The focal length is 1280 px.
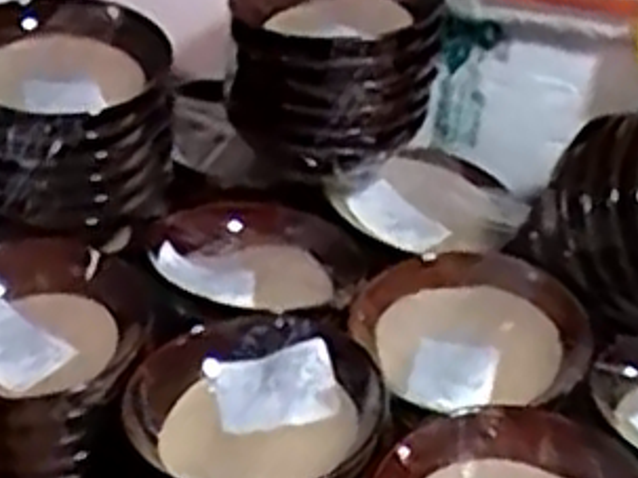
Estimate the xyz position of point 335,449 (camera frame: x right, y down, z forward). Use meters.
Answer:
(0.009, 0.117, 0.713)

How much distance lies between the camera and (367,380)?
0.716 meters

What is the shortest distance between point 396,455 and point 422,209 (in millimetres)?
301

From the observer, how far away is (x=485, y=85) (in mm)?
940

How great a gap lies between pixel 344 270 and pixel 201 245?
3.85 inches

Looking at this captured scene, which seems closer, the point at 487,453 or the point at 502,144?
the point at 487,453

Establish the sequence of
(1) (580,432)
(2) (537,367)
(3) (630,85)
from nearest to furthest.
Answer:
(1) (580,432) < (2) (537,367) < (3) (630,85)

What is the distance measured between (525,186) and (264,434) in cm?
33.6

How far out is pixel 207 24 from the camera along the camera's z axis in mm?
963

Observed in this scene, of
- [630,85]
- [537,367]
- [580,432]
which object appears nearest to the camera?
[580,432]

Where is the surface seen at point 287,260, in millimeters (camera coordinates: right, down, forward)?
(-21, 14, 839)

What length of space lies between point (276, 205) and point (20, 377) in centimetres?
22.4

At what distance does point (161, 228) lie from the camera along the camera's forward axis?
857 millimetres

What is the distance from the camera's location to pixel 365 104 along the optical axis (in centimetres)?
82.4

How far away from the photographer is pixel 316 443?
0.715 meters

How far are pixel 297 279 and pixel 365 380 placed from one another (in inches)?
5.16

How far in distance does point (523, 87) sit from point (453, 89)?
0.170ft

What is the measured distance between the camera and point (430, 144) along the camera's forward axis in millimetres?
972

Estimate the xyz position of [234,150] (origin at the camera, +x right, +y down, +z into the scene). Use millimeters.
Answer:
(-61, -64, 932)

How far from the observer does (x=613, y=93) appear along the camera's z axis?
905 millimetres

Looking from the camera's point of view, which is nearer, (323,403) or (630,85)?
(323,403)

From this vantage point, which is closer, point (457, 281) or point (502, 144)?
point (457, 281)

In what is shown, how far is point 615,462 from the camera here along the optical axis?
673mm
